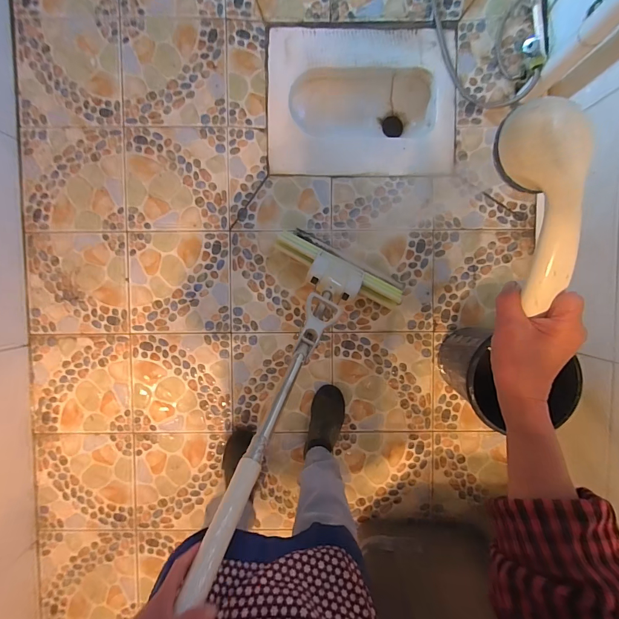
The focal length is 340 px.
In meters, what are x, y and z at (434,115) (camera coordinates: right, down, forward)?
(0.379, -0.587, 1.023)

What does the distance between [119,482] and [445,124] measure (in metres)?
1.45

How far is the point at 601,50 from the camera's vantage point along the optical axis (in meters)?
0.77

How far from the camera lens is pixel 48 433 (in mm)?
1003

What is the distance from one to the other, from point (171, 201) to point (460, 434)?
1.10 meters

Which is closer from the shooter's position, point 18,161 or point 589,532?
point 589,532

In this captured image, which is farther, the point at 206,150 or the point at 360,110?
the point at 360,110

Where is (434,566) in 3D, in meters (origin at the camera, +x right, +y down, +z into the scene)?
(0.302, 0.622, 0.820)

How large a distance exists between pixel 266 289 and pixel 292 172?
1.166 feet

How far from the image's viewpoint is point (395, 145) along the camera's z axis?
99.9 centimetres

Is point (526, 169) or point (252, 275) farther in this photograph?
point (252, 275)

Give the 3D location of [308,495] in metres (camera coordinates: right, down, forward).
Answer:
(-0.002, 0.397, 0.720)

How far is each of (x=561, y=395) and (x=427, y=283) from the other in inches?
16.82

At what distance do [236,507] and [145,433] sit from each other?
0.70 m

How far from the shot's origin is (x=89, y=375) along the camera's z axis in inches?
39.66

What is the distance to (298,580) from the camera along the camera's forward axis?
19.90 inches

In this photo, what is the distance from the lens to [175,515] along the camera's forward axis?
1015mm

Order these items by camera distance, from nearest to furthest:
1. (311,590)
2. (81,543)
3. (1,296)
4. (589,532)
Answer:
(589,532) → (311,590) → (1,296) → (81,543)

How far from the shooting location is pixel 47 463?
1012mm

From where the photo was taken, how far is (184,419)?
1.02 m

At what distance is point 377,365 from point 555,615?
766 mm

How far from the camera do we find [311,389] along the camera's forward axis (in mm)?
1010

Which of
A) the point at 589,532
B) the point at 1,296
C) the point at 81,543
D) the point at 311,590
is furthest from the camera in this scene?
the point at 81,543
